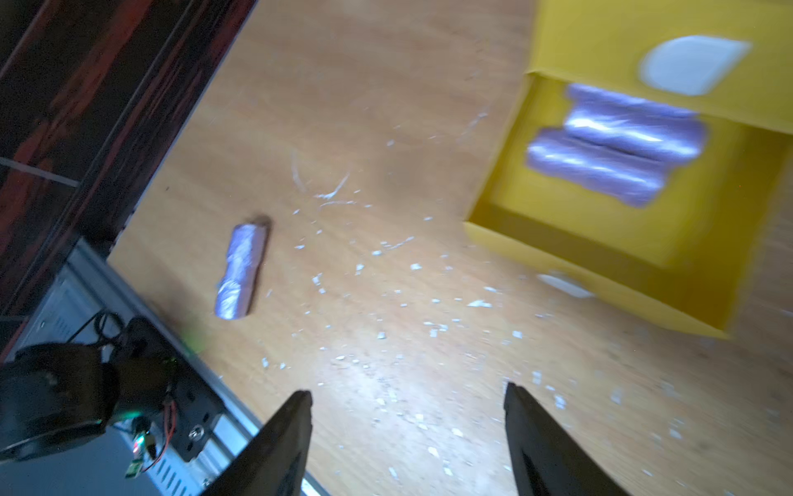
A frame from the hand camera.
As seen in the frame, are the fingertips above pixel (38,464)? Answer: Yes.
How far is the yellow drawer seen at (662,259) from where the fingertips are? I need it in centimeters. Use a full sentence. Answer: The gap from the gripper tips to the yellow drawer seen at (662,259) is around 27.8 cm.
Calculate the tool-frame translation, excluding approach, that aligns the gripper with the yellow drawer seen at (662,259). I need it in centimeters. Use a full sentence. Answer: In the gripper's own frame, pointing the fingers straight at the yellow drawer seen at (662,259) calls for a shift of 22.9 cm to the right and 3.2 cm down.
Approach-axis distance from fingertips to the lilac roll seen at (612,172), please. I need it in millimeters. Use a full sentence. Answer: To be level with the lilac roll seen at (612,172), the gripper must still advance 178 mm.
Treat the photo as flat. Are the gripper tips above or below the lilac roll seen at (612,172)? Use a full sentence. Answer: In the photo, the gripper tips are below the lilac roll seen at (612,172).
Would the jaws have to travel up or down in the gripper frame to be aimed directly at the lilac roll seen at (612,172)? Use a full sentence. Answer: In the gripper's frame, the vertical direction toward the lilac roll seen at (612,172) is up.
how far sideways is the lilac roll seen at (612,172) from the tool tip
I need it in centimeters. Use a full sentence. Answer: Laterally, the lilac roll seen at (612,172) lies away from the gripper tips by 17.9 cm to the right.
